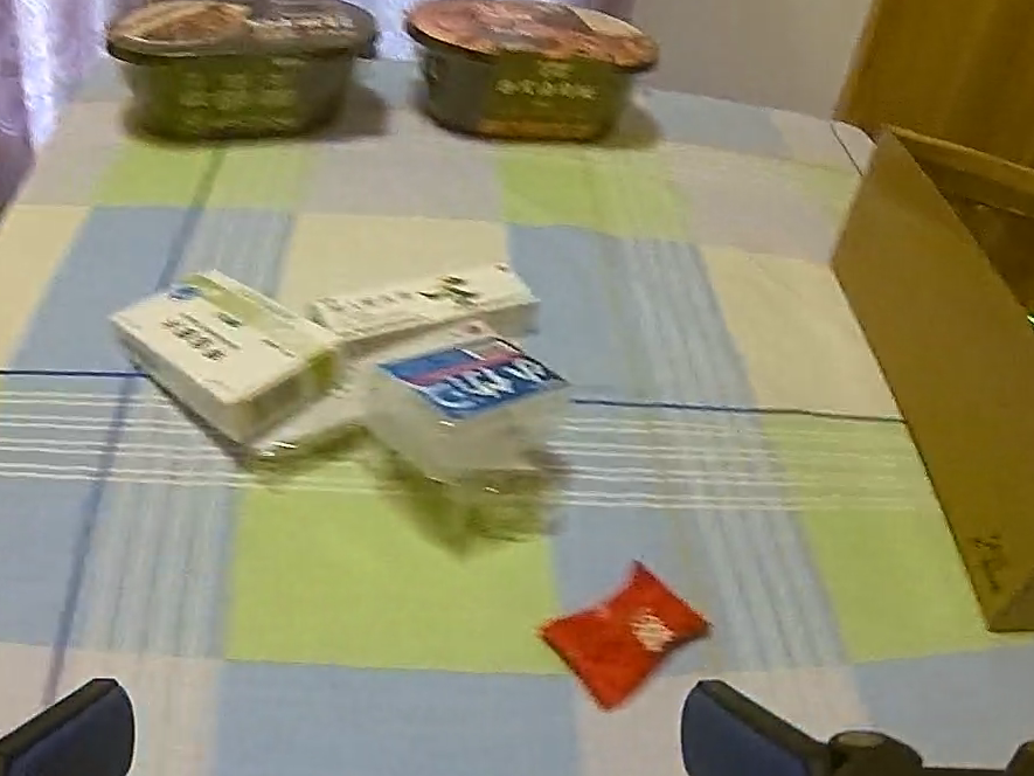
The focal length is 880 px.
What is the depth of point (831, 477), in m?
0.46
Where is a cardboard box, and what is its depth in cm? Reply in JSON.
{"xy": [1014, 400], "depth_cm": 37.9}
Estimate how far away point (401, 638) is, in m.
0.37
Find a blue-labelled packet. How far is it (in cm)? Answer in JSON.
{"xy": [469, 402], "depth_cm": 36.5}
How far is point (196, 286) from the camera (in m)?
0.47
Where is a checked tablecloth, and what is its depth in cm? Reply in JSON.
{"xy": [383, 750], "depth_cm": 33.3}
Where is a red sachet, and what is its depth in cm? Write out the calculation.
Pixel: (623, 630)
Opposite edges: (601, 601), (657, 670)
Size in pixels = √((657 − 601)² + (670 − 601)²) = 89 px
True size ≈ 3.9 cm
Distance from the camera = focal length × true size / size in pixels = 880 × 3.9 / 89 = 38.6 cm
